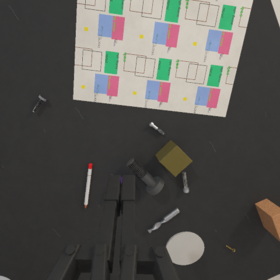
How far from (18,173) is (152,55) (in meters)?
0.350

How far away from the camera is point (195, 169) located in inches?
14.52

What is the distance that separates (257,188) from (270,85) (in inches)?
8.42

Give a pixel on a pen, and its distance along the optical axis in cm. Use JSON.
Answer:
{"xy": [88, 184], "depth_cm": 34.7}

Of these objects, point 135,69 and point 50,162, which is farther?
point 50,162

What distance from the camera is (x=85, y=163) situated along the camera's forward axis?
0.344 meters

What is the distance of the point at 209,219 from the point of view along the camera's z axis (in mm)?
400

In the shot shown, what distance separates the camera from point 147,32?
0.301 meters

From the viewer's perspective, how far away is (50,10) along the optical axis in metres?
0.279

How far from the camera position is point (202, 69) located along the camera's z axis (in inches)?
12.75

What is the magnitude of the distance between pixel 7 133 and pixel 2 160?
58 millimetres

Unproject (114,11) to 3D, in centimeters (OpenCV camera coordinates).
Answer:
(-4.5, -21.8, 28.9)

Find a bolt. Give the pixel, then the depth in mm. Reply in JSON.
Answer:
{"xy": [156, 127], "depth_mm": 333}

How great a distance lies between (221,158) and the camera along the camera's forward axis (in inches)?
14.49

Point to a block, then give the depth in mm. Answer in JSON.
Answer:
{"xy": [173, 158], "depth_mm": 312}

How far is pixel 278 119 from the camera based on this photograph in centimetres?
36.0

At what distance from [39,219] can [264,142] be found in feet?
1.655

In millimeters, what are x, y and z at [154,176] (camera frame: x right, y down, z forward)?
(29, 77, 364)

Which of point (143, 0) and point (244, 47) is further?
point (244, 47)
